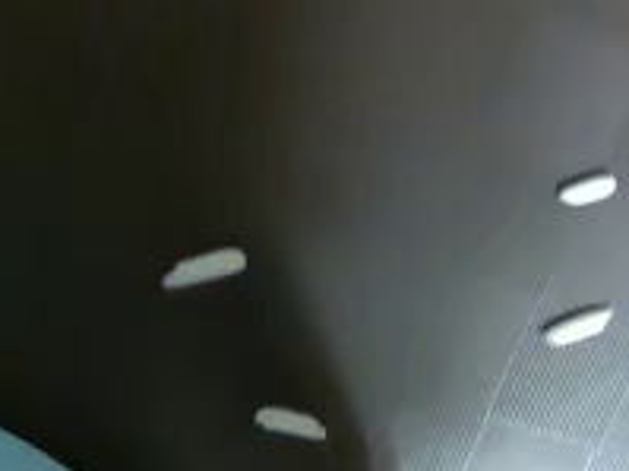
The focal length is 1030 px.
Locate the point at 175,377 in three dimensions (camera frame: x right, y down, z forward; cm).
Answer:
(-1.3, 1.3, 9.6)

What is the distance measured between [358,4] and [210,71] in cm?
1.4

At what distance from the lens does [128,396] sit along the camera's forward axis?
0.316 ft

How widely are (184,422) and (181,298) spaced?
1.3 cm

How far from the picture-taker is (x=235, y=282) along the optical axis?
0.310ft

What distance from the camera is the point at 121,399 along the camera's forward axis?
0.10 metres

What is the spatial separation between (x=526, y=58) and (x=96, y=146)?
0.126ft

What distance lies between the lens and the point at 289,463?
0.328ft

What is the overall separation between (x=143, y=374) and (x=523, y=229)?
0.04 m

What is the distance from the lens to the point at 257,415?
0.322ft

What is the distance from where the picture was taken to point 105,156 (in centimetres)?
9.0

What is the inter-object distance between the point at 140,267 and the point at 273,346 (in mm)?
15

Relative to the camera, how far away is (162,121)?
0.294 feet

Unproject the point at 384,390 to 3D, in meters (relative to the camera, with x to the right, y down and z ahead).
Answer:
(0.007, 0.015, 0.099)

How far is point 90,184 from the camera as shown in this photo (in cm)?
9.0

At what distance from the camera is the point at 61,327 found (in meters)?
0.09

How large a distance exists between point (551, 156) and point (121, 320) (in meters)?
0.04

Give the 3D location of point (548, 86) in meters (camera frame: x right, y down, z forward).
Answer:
(0.021, -0.013, 0.093)
